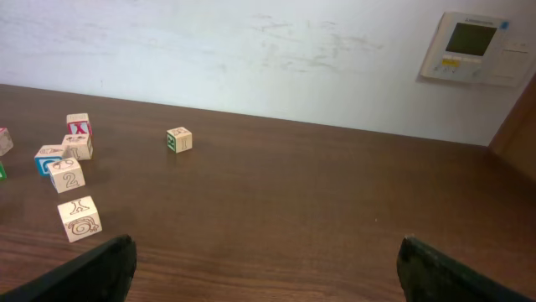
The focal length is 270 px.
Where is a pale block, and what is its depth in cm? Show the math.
Position in the image: (65, 169)
Edges: (62, 160), (70, 188)
Apparent span = sqrt((70 - 62)**2 + (188 - 160)**2) = 29 px
Real span ~ 3.7 cm
Depth = focal length * real span / apparent span = 270 * 3.7 / 29 = 34.4 cm
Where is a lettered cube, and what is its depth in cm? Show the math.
Position in the image: (79, 214)
Edges: (74, 201), (86, 236)
Apparent span = sqrt((86 - 74)**2 + (236 - 201)**2) = 37 px
Real span ~ 3.8 cm
Depth = focal length * real span / apparent span = 270 * 3.8 / 37 = 27.7 cm
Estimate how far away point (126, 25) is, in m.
0.54
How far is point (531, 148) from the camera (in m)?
0.56
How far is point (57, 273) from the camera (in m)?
0.07
